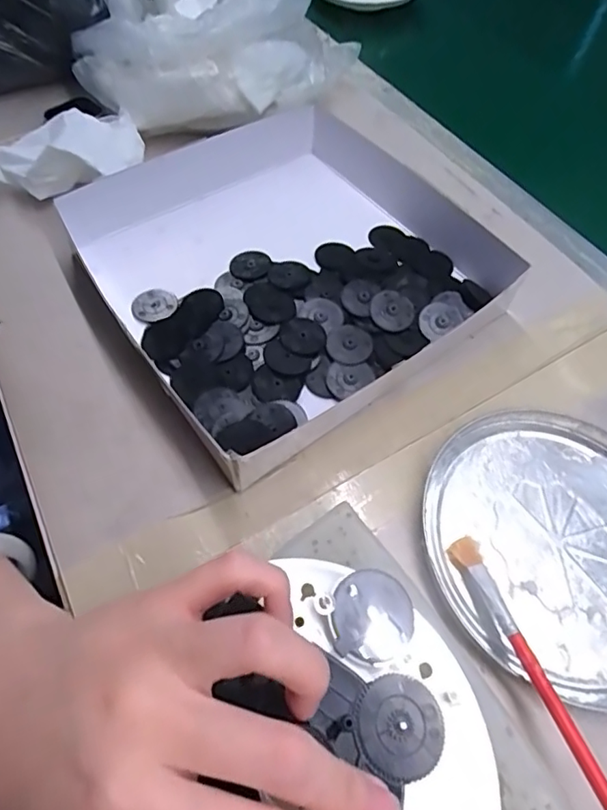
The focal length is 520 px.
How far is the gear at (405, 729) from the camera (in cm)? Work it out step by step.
Edges: (399, 674), (399, 784)
Real size ≈ 3.4 cm
Size in the image = 784 - 674 = 110 px
Depth = focal length * real size / size in the image = 520 * 3.4 / 110 = 16.1 cm
